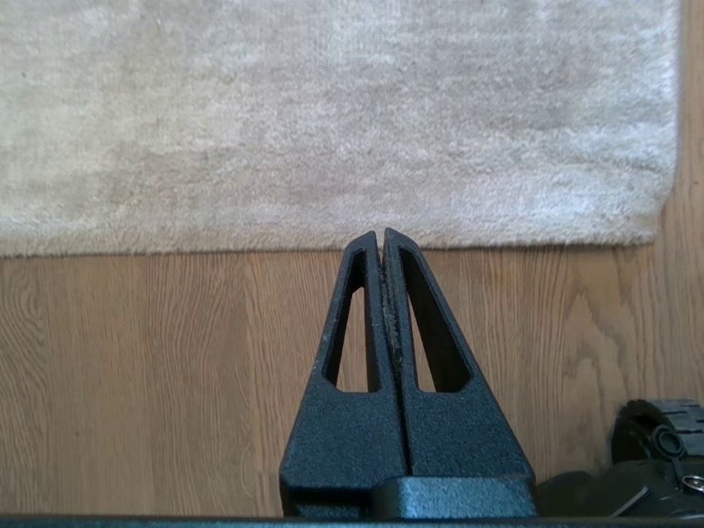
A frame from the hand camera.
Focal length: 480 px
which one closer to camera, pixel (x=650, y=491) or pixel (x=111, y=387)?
pixel (x=650, y=491)
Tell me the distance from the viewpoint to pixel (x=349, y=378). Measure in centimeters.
55.4
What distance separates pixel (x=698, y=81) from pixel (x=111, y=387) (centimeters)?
77.4
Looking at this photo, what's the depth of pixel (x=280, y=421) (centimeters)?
58.0
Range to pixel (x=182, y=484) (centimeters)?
59.2
